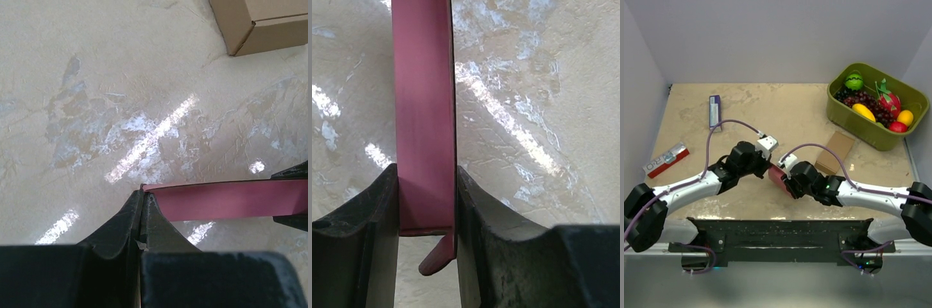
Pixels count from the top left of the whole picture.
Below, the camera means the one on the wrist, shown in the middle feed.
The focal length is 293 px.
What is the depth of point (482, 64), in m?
0.199
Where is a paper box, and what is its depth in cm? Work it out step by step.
Pixel: (424, 100)
Edges: (395, 114), (455, 112)
Apparent span = √((455 - 395)² + (114 - 112)²) = 60 px
Actual span ≈ 2.5 cm
Depth = focal length × actual span / apparent span = 293 × 2.5 / 60 = 12.2 cm
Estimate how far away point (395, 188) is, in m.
0.112
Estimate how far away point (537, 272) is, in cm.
3.8
